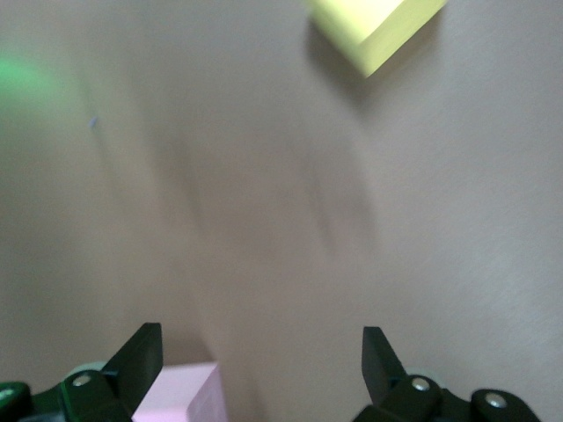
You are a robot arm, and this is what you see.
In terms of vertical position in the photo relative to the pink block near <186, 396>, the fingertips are further up.
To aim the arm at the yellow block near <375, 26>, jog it 55 millimeters right and 155 millimeters up.
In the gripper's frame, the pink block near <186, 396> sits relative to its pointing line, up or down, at 69 millimeters down.
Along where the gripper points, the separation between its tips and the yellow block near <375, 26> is 17 millimeters.
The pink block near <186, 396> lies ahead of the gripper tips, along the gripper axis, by 62 millimeters.
